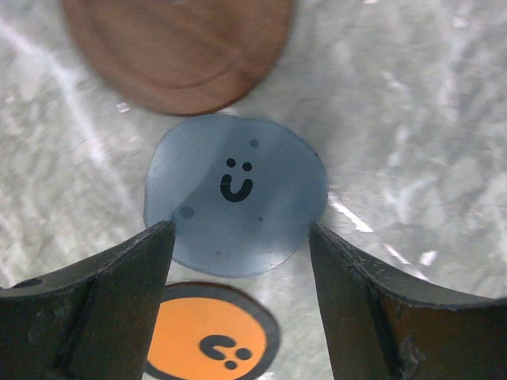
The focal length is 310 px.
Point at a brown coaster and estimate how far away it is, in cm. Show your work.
Pixel: (180, 57)
Opposite edges: (86, 57), (276, 57)
Size in the image = 276 − 86 = 190 px
True size ≈ 7.6 cm
Distance = focal length × true size ÷ size in the image = 310 × 7.6 ÷ 190 = 12.4 cm
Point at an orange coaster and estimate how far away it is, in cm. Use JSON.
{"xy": [214, 334], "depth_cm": 17.7}
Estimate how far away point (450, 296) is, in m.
0.065
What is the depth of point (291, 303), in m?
0.169
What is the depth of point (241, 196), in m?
0.140
